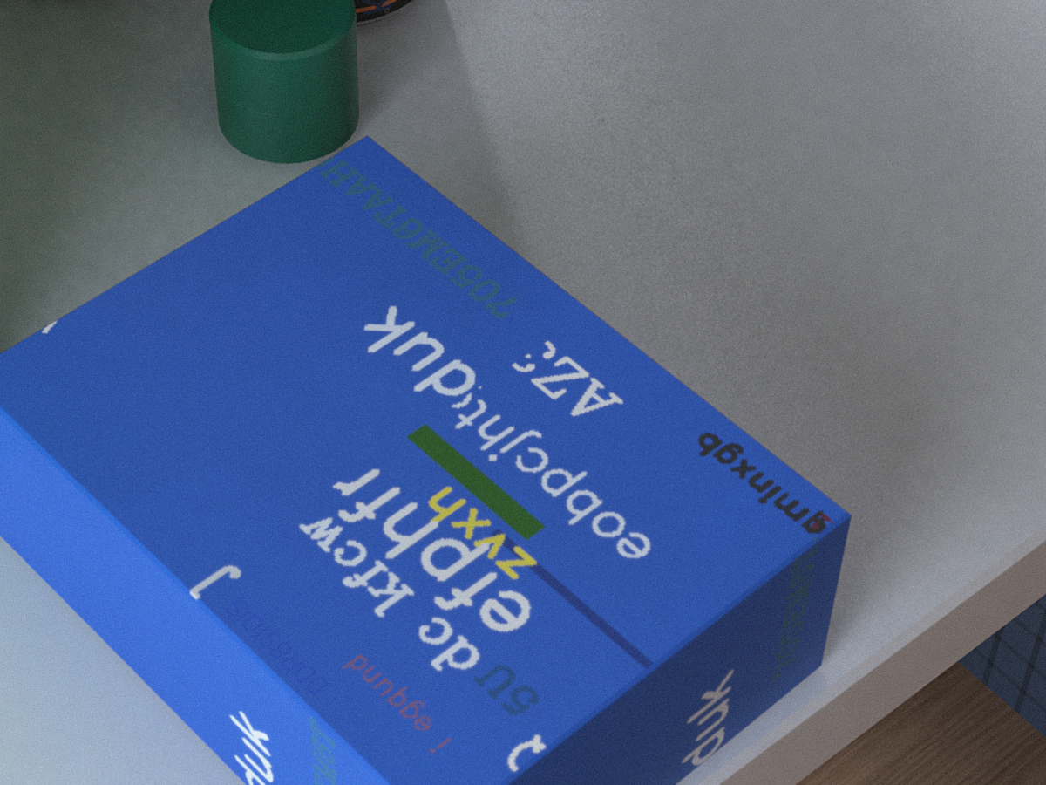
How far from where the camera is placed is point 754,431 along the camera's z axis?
0.561 meters

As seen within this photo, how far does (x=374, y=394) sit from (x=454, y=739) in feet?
0.276

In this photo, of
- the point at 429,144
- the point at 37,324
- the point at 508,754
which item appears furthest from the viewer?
the point at 429,144

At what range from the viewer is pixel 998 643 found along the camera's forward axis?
4.184 ft

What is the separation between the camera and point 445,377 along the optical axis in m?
0.499

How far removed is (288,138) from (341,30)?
1.23 inches

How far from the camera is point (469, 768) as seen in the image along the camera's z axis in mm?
437

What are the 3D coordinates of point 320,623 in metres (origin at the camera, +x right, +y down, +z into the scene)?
(-0.038, 0.043, 0.458)

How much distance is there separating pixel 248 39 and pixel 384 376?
0.129m

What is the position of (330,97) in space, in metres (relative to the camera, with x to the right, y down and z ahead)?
(-0.047, -0.073, 0.603)

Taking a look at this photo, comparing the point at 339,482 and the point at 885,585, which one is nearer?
the point at 339,482

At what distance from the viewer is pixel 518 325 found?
1.670ft

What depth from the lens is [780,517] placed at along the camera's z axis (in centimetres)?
47.7

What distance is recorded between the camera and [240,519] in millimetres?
474

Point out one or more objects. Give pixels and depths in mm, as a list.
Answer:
- cylinder (285, 76): 592 mm

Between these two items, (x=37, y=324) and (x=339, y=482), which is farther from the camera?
(x=37, y=324)

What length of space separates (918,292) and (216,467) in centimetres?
19.4

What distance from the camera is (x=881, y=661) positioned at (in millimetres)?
522
